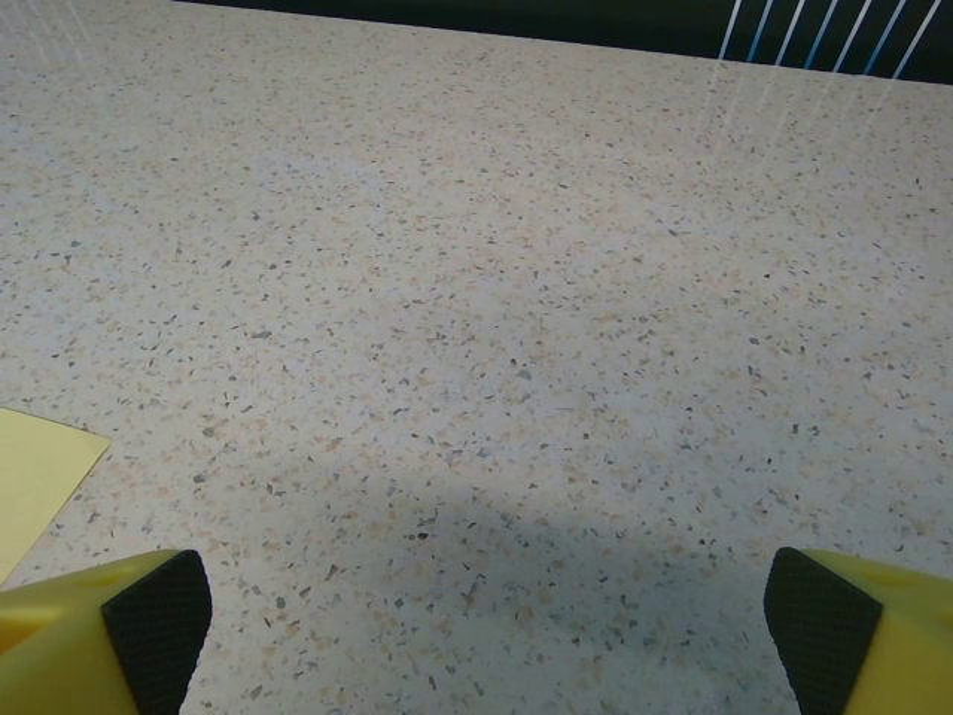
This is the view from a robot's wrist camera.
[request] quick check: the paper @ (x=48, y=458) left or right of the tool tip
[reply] left
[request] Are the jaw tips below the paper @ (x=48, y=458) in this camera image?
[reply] yes
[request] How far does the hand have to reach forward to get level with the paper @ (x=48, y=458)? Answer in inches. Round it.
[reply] approx. 3 inches
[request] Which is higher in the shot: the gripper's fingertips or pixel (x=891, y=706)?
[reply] the gripper's fingertips
